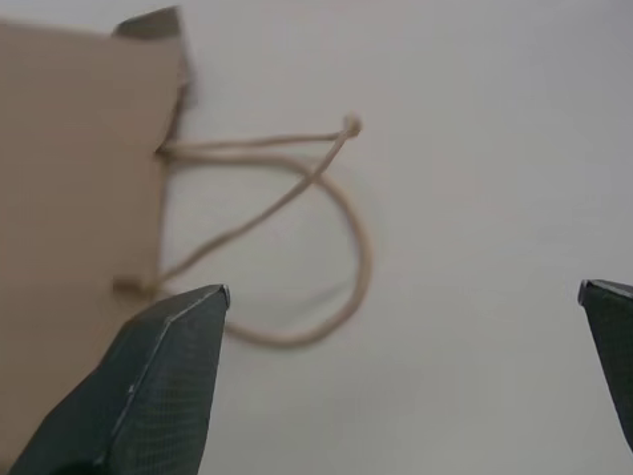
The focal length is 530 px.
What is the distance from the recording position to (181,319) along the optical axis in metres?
0.078

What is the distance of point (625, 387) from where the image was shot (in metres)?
0.084

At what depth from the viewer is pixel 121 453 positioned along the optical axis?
58mm

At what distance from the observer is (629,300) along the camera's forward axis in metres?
0.083

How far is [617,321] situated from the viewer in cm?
8.6

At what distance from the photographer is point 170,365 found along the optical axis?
0.236ft

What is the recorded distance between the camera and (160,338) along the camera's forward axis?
7.0 cm

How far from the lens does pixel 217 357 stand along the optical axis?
0.094m

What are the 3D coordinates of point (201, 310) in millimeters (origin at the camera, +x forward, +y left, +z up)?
(87, 19, -12)

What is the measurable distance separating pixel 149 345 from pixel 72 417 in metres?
0.013

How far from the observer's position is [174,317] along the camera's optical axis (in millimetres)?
76

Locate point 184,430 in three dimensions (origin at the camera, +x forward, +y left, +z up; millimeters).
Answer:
(74, 19, -28)

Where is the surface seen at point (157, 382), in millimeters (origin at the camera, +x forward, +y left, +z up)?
(67, 20, -19)
